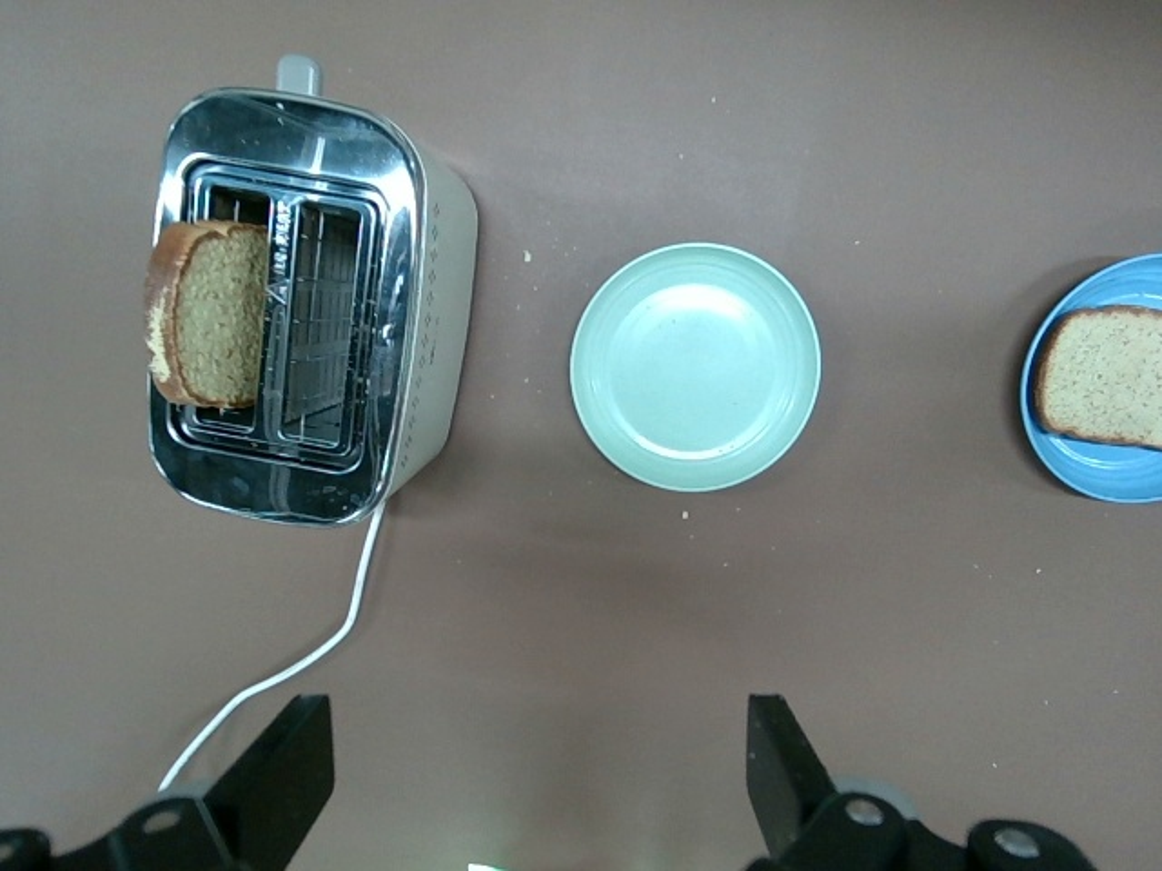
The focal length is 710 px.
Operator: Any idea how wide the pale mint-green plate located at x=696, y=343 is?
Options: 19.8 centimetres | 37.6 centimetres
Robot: 19.8 centimetres
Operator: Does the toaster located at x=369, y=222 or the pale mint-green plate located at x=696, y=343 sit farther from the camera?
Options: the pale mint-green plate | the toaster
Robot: the pale mint-green plate
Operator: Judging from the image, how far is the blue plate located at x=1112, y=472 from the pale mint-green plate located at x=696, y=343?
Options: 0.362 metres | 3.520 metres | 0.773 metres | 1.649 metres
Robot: 0.362 metres
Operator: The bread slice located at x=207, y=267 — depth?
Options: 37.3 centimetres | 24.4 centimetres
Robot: 37.3 centimetres
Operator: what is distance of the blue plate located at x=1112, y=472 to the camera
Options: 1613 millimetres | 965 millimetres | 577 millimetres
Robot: 577 millimetres
